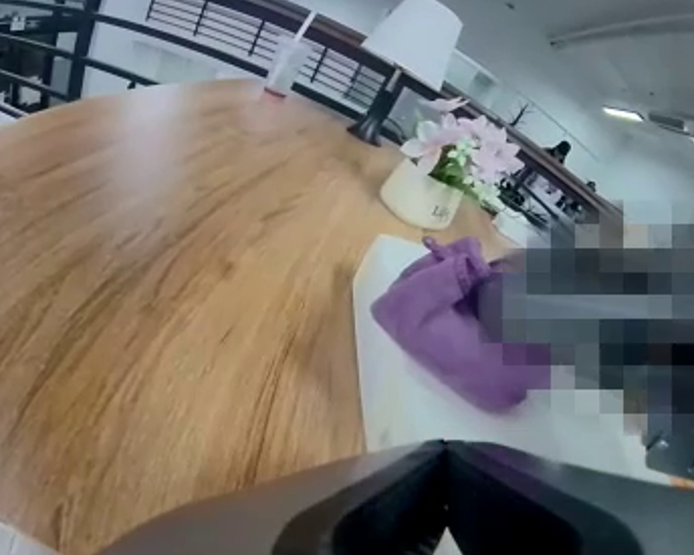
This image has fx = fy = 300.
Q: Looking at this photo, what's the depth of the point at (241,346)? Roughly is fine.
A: Depth: 201 millimetres.
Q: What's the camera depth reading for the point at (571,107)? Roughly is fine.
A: 4270 millimetres, roughly.
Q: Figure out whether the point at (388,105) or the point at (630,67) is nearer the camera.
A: The point at (388,105) is nearer.
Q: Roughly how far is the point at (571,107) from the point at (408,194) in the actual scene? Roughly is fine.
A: About 6357 millimetres.
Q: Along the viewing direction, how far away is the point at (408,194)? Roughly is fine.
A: It's 441 millimetres away.
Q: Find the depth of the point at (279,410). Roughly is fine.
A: I'd estimate 176 millimetres.
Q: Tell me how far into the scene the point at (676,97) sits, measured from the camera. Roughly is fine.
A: 2416 millimetres or so.
